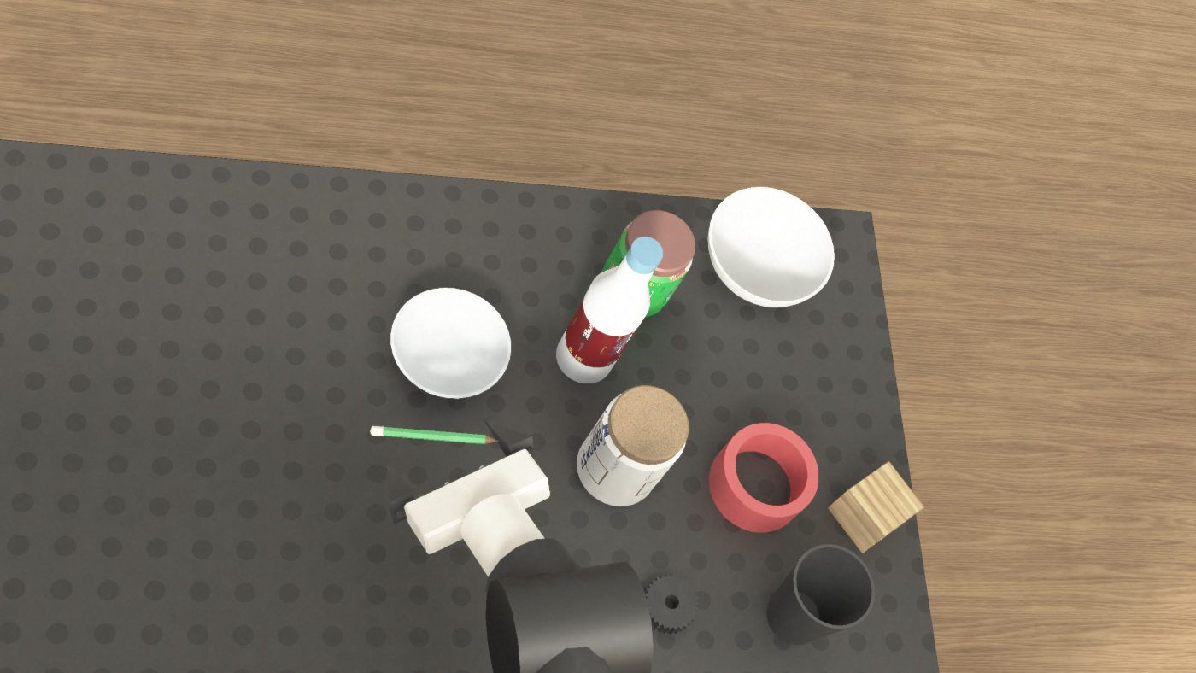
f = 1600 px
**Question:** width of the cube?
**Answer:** About 0.08 meters.

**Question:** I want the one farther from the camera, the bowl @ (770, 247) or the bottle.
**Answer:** The bowl.

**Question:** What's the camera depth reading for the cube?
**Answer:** About 1.59 meters.

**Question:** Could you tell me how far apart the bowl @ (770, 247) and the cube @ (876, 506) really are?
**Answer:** About 0.33 meters.

